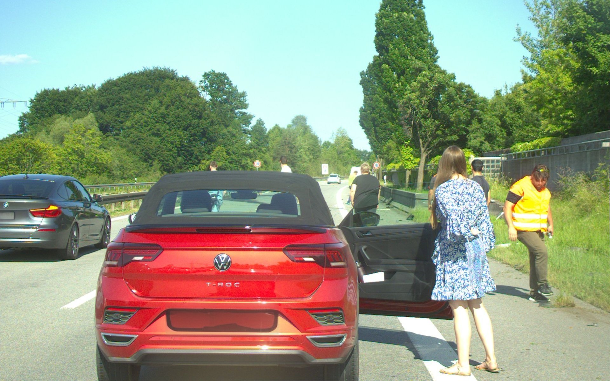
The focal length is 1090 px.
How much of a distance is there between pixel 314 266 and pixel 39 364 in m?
2.88

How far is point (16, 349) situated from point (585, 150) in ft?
88.8

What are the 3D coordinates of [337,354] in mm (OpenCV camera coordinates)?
(217, 1055, 6875)

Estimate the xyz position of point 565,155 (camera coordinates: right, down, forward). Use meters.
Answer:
(8.56, -1.03, 35.55)

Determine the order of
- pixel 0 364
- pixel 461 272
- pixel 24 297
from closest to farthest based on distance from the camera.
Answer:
pixel 461 272 → pixel 0 364 → pixel 24 297

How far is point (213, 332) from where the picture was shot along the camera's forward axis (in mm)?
6791

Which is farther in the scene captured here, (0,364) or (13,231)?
(13,231)

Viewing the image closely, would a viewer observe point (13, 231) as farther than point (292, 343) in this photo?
Yes

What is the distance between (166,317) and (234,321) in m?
0.47

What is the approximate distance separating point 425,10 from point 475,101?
40.4 ft

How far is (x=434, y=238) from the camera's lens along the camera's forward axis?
28.4 feet

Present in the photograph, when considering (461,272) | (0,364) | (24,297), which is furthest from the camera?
(24,297)

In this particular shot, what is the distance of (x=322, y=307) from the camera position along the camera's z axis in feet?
22.3

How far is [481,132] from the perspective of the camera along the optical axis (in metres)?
52.4

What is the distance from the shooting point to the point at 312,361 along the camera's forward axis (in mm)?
6965

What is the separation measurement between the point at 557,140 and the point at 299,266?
103 ft

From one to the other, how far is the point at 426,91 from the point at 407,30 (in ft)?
36.9

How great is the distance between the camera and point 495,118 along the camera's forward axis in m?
51.6

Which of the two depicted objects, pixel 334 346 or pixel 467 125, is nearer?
pixel 334 346

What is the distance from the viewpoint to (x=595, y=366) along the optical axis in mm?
8709

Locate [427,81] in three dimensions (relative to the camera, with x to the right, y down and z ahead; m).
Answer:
(6.08, -5.10, 53.04)

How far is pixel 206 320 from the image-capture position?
683 cm

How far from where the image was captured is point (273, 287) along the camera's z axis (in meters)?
6.81
